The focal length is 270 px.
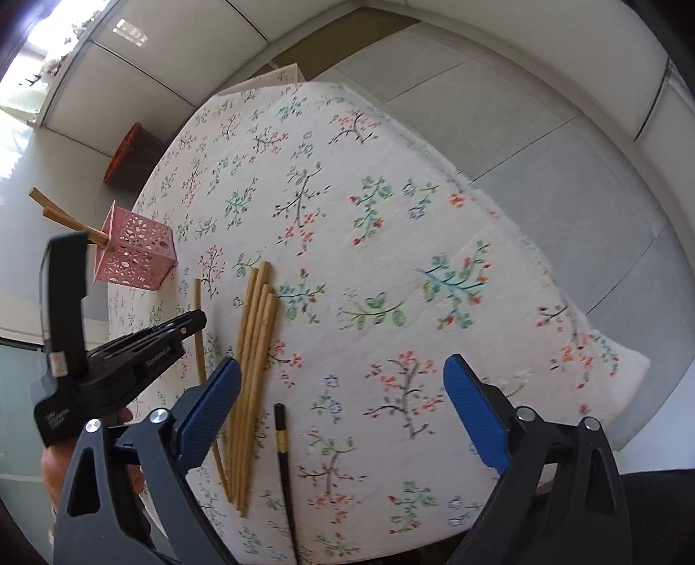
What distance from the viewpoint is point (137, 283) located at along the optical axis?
277mm

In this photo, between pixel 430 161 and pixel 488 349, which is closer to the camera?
pixel 488 349

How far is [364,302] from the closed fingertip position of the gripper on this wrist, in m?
0.056

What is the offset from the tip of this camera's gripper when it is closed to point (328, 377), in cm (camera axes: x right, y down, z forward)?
(-1.1, 2.5, 4.9)

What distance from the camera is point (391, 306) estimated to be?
0.550 ft

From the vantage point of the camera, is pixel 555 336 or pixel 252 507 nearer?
pixel 555 336

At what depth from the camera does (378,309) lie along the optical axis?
0.171 m

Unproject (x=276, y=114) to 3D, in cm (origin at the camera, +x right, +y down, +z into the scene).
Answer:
(-7.8, -20.2, 26.0)

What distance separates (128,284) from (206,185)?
16.7cm

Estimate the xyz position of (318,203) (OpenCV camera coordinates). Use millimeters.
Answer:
(-20, -68, 207)

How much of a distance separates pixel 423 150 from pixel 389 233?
8.1cm

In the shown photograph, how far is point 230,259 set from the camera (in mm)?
241

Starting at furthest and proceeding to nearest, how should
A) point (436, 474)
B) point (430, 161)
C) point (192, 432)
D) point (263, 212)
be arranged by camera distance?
1. point (263, 212)
2. point (430, 161)
3. point (436, 474)
4. point (192, 432)

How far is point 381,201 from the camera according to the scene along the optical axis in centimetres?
18.3

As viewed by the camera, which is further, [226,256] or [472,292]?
[226,256]

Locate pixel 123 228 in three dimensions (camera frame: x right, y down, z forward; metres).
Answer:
(-0.261, -0.070, 0.232)

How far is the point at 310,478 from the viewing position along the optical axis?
0.168 m

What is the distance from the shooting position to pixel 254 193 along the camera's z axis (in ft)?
0.801

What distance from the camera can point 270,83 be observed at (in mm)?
368

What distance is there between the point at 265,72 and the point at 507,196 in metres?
1.000

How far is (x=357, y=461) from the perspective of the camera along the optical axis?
157 millimetres

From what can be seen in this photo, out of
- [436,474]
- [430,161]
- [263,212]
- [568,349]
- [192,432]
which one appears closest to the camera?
[192,432]

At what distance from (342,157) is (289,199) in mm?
58

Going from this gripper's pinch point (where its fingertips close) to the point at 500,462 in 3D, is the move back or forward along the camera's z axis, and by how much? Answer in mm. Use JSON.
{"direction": "back", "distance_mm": 71}

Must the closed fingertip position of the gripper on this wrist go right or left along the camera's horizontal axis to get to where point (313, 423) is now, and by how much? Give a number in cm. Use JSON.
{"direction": "left", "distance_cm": 2.3}

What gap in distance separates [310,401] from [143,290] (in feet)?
1.087

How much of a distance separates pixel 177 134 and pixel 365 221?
3.888 ft
